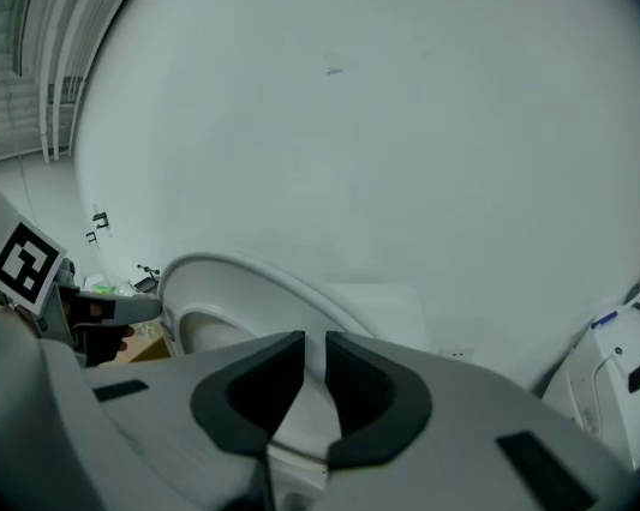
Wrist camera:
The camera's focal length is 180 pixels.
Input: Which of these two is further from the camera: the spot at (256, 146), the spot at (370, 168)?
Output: the spot at (256, 146)
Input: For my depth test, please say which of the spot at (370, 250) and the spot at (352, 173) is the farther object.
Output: the spot at (370, 250)
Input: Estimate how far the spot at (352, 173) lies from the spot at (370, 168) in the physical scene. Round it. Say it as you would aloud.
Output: three centimetres
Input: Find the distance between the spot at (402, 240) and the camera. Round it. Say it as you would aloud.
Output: twenty-nine centimetres
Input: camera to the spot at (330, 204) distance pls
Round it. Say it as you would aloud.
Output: thirty centimetres
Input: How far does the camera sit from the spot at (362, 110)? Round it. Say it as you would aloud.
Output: twenty-three centimetres
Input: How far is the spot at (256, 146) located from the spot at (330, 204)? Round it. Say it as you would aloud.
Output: eighteen centimetres
